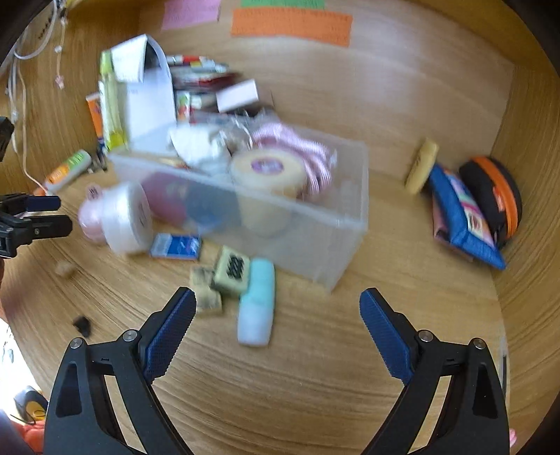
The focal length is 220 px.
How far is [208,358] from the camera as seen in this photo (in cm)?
12.6

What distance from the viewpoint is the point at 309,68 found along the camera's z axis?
0.28m

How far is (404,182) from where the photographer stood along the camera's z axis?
0.36 m

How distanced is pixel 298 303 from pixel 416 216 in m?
0.24

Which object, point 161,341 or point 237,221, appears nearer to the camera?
point 161,341

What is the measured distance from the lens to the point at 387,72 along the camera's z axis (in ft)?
0.81

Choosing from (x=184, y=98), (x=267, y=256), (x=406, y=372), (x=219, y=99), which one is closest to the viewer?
(x=406, y=372)

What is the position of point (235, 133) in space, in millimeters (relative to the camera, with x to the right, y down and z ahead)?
(-48, -115, 231)

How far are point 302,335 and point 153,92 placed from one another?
0.39 metres

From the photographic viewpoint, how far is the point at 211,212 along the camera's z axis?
171mm

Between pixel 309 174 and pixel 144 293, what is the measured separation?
0.635ft

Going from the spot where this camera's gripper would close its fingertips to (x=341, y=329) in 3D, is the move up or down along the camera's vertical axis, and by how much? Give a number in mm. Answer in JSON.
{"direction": "down", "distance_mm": 40}

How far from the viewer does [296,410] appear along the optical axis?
106mm

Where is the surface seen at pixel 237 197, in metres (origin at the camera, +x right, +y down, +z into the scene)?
(-0.027, -0.024, 0.146)

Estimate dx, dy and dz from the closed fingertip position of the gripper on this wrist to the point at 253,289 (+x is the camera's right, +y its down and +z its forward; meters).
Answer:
(-0.018, 0.006, 0.027)

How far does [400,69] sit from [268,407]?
0.45 meters

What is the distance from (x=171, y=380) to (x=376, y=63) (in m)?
0.46

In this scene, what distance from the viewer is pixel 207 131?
8.30 inches

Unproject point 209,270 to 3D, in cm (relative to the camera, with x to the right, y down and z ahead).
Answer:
(-5.4, 3.1, 16.7)

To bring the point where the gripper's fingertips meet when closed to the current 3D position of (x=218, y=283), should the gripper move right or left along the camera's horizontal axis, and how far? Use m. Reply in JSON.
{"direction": "left", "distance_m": 0.043}

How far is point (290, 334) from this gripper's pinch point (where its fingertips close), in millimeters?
44

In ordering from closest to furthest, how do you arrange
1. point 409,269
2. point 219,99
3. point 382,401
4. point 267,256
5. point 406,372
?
point 406,372
point 382,401
point 267,256
point 409,269
point 219,99

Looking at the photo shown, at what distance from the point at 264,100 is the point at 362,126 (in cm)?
17.2

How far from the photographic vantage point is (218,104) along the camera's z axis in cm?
30.0

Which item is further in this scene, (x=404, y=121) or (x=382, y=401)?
(x=404, y=121)

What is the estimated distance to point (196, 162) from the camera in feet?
0.69
